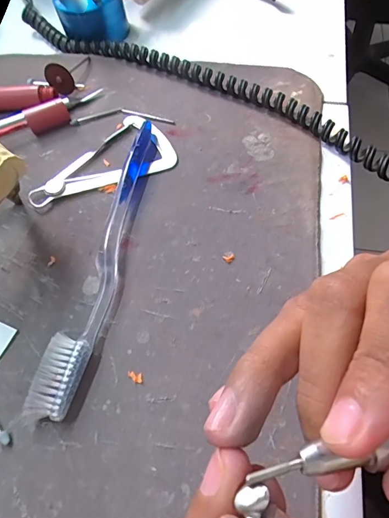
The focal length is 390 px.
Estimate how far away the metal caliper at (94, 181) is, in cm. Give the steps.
Opposite edges: (28, 199), (176, 152)
Actual span across the view: about 10.5 cm
Apparent span = sqrt((176 - 28)^2 + (199 - 152)^2) = 155 px
Distance = focal length * actual span / apparent span = 390 * 10.5 / 155 = 26.4 cm
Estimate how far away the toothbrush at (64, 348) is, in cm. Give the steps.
Opposite edges: (154, 135), (33, 422)
Actual span across the view: about 18.1 cm
Apparent span = sqrt((154 - 33)^2 + (422 - 135)^2) = 311 px
Distance = focal length * actual span / apparent span = 390 * 18.1 / 311 = 22.7 cm
